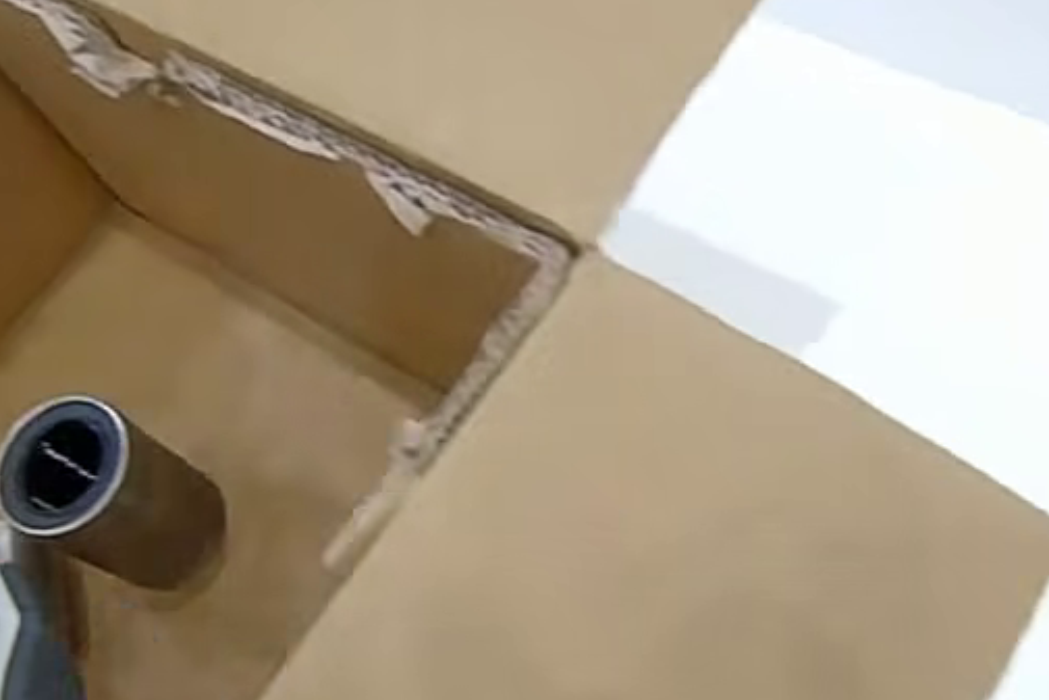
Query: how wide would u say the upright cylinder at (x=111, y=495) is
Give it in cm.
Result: I'd put it at 4.8 centimetres.
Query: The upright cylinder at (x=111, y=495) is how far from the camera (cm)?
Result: Close to 32.3 centimetres.
